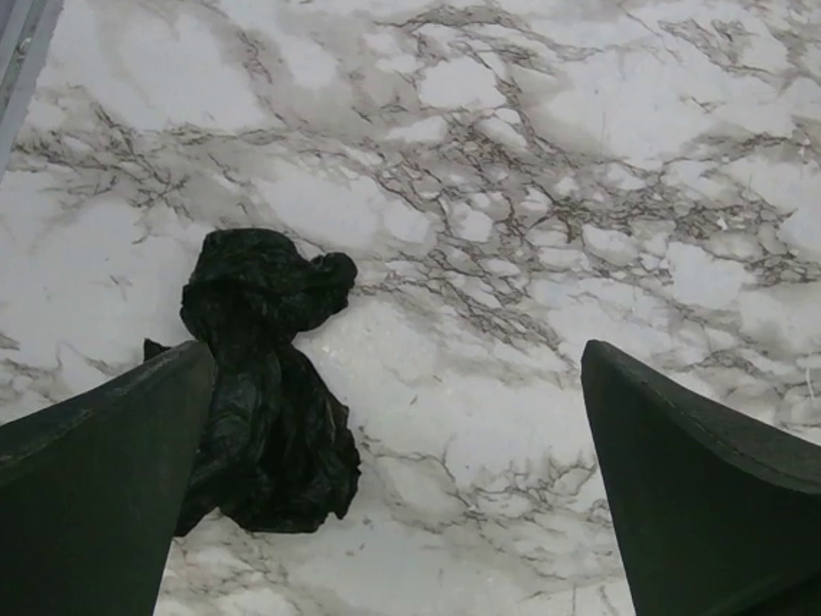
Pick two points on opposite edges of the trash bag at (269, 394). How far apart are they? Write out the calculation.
Real size ≈ 15.4 cm
Opposite edges: (266, 531), (274, 231)
Size in pixels = √((274 - 266)² + (531 - 231)²) = 300 px
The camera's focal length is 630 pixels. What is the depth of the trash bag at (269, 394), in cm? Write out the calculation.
Depth = focal length × real size / size in pixels = 630 × 15.4 / 300 = 32.3 cm
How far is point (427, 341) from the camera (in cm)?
38.9
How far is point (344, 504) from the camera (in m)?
0.321
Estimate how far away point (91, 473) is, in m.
0.094
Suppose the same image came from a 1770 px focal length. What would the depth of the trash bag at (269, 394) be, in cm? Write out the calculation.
Depth = focal length × real size / size in pixels = 1770 × 15.4 / 300 = 90.9 cm
